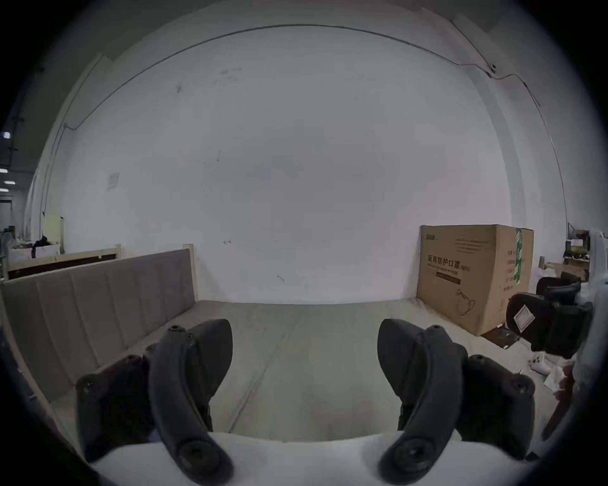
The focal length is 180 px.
[request] Could you work out the distance between the spot at pixel (414, 225) and the spot at pixel (391, 107)?
A. 238 millimetres
B. 497 millimetres
C. 114 millimetres
D. 1037 millimetres
[reply] B.
[request] If I'm looking through this camera, how far away is the spot at pixel (283, 219)?
A. 646 millimetres
B. 338 millimetres
C. 1234 millimetres
D. 177 millimetres
[reply] A.
[request] Give me the depth of the spot at pixel (433, 162).
A. 565 millimetres
B. 1056 millimetres
[reply] A.
[request] Based on this photo, what's the distance between the spot at pixel (300, 183) and the spot at pixel (283, 219)?
A. 306 millimetres
B. 143 millimetres
[reply] B.
[request] What distance separates the spot at pixel (300, 183) from the camera?
A. 940 millimetres
B. 1416 millimetres
C. 624 millimetres
[reply] C.
[request] Any idea how far the spot at pixel (441, 196) is from the spot at pixel (433, 162)?
A. 145 millimetres
B. 207 millimetres
C. 71 millimetres
D. 101 millimetres
[reply] A.
[request] Say the depth of the spot at pixel (414, 225).
A. 1067 millimetres
B. 3239 millimetres
C. 1859 millimetres
D. 613 millimetres
[reply] D.
